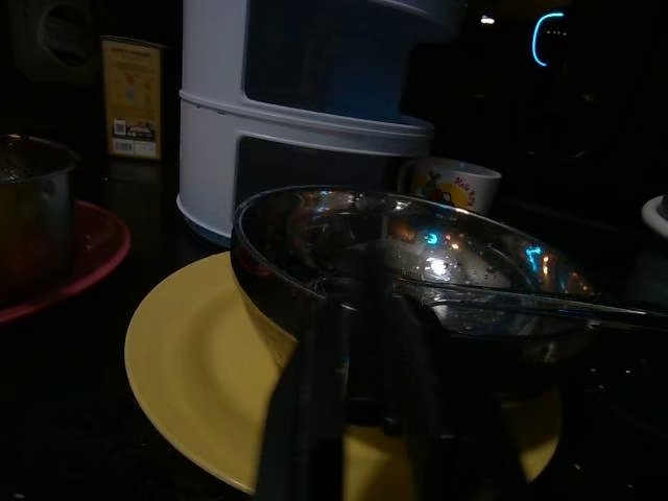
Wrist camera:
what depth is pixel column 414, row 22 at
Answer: 324 mm.
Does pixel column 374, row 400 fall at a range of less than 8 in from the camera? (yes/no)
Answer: Yes.
